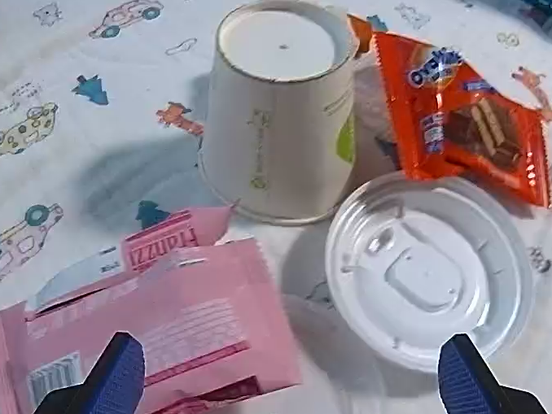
### With pixel columns counted from the left edge, is the centre column minus the white lid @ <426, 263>'s column negative or positive?
negative

### Which side edge of the image, right or left, would the white lid reach first if pushed sideways along the shortest route out?
right

### If a scanner swept across the photo starting from its left edge, which would it reach first, the paper cup or the orange wafer packet @ <453, 124>?
the paper cup

### If the wrist camera were rolled a half turn about its viewing axis before the shot, which side of the orange wafer packet @ <453, 124> would the paper cup appear on, left or right?
right

### If the photo were a map with north at the top, would the white lid be south of the orange wafer packet @ <453, 124>?
yes

